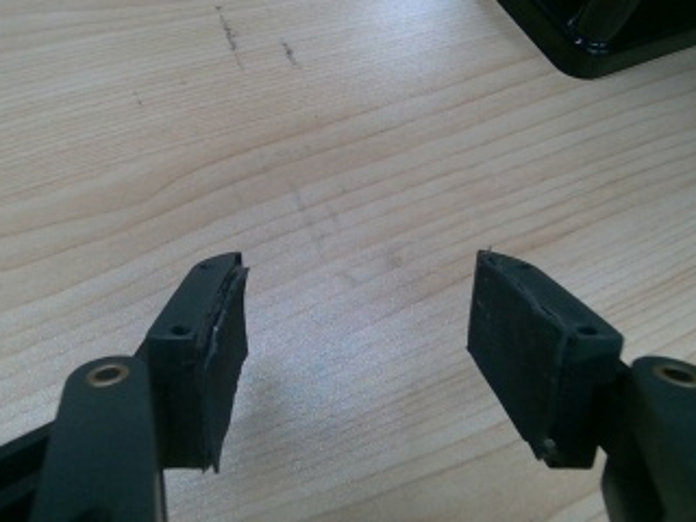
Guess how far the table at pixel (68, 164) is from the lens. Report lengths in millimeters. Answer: 161 mm
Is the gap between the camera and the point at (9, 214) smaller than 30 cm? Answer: yep
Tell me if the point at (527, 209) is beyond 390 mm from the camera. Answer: nope
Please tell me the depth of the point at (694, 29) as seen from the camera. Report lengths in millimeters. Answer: 203 mm
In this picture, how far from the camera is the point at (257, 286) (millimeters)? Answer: 147 mm
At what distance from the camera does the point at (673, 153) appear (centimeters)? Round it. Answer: 18 cm
